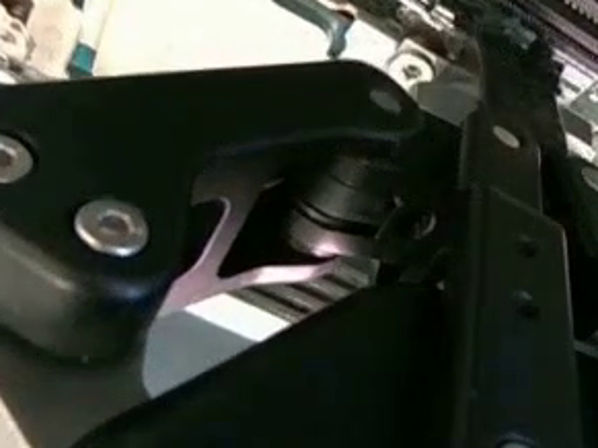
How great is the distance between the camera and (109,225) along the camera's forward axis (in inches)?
3.05

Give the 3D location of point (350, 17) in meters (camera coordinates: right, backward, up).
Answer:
(0.009, -0.145, 0.037)

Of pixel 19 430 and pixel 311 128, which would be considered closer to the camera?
pixel 19 430

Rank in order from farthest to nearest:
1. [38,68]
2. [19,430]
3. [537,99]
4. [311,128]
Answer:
1. [38,68]
2. [537,99]
3. [311,128]
4. [19,430]

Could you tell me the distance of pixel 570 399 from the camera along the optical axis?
2.84 inches

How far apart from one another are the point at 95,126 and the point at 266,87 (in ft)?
0.081

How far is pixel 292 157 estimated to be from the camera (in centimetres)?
10.1

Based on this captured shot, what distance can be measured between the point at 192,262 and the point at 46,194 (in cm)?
2.5

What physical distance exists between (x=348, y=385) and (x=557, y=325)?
22 millimetres

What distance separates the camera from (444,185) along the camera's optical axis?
0.354ft

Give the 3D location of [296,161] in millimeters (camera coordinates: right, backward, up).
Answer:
(0, -102, 8)

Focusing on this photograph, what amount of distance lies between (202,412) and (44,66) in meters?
0.126

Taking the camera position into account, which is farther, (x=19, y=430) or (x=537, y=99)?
(x=537, y=99)

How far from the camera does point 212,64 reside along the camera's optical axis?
15.9 cm

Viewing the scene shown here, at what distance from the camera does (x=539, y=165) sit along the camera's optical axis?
4.39 inches

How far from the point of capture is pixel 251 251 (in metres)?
0.109

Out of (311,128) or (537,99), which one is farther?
(537,99)

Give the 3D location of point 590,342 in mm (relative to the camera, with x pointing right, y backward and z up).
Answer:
(34, -94, -14)

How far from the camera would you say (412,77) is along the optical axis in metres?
0.153

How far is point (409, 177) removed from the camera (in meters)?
0.109

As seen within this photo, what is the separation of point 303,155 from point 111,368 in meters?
0.036

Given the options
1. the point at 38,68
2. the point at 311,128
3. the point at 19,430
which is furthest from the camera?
the point at 38,68
